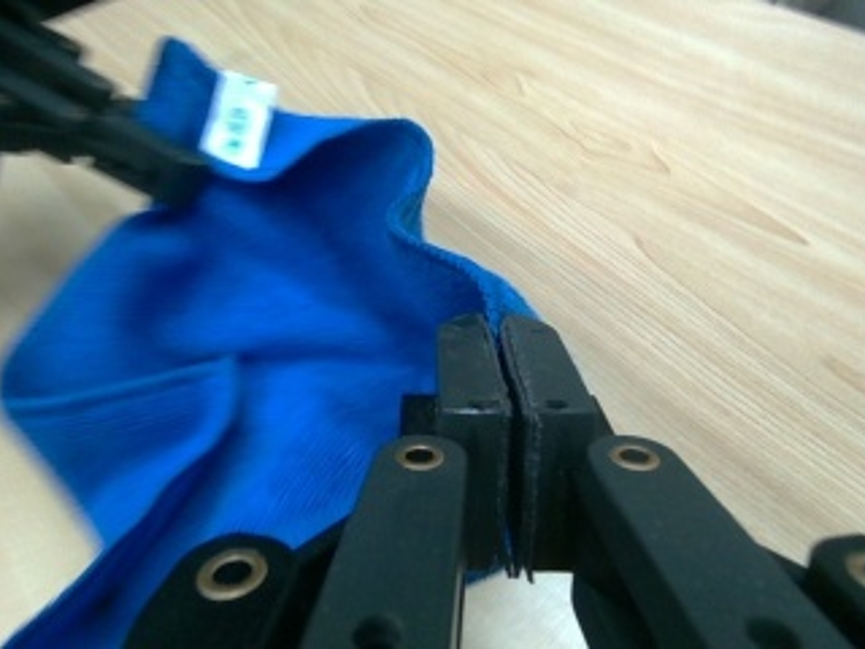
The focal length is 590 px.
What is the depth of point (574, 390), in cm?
8.2
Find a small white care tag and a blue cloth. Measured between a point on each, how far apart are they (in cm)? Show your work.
Small white care tag: at (244, 101), depth ≈ 22.0 cm
Blue cloth: at (223, 352), depth ≈ 23.1 cm
Difference in the image plane ≈ 9.6 cm
Depth difference = 23.1 − 22.0 = 1.1 cm
Straight-line distance = √(difference in the image plane² + depth difference²) = √(9.6² + 1.1²) = 9.7 cm
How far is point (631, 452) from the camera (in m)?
0.07
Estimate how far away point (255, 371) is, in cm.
23.0
